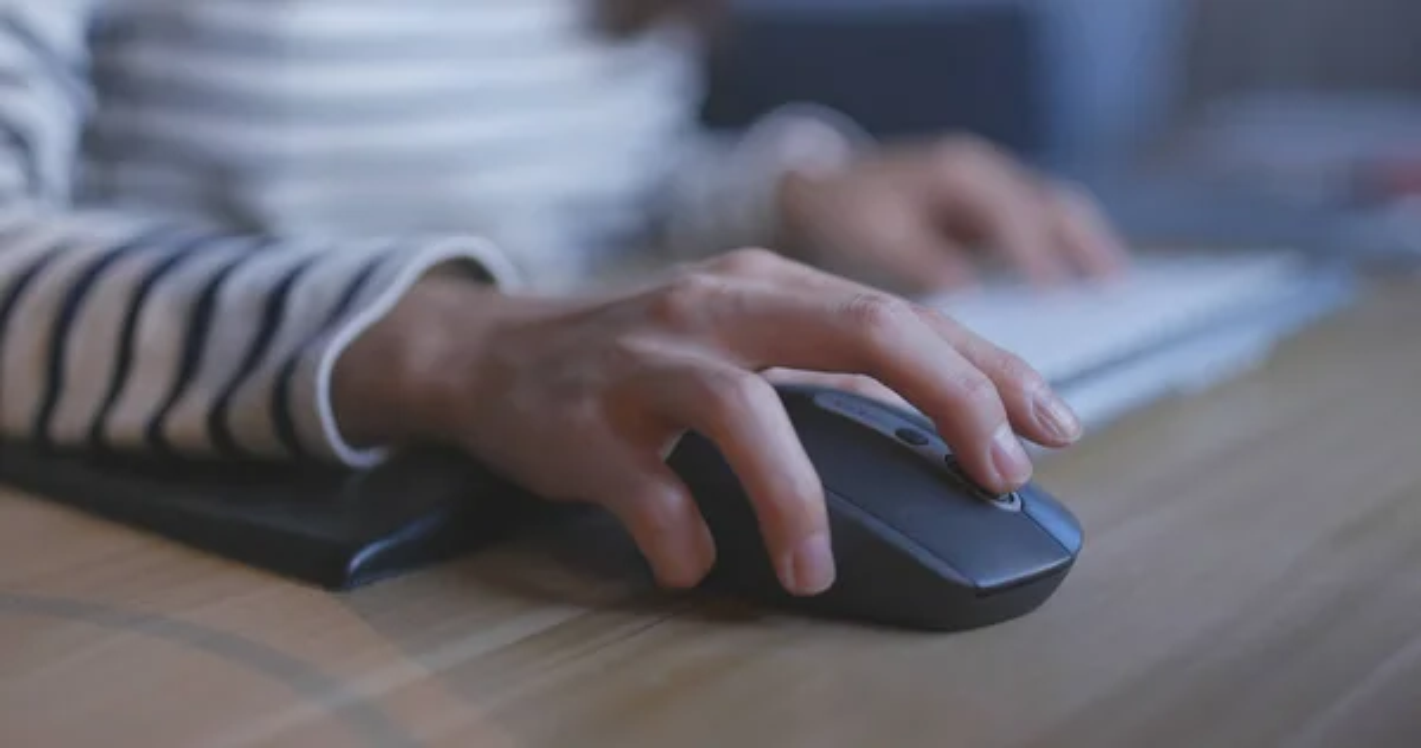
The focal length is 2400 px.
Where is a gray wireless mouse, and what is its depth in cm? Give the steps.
Location: (891, 524)
Edges: (669, 462), (1071, 566)
Size in the image = √((1071 − 669)² + (566 − 462)²) = 415 px
Real size ≈ 8.8 cm
Distance from the camera = focal length × real size / size in the image = 2400 × 8.8 / 415 = 50.9 cm
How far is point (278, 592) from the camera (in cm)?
52.7
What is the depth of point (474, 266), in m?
0.625
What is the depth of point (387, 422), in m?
0.587
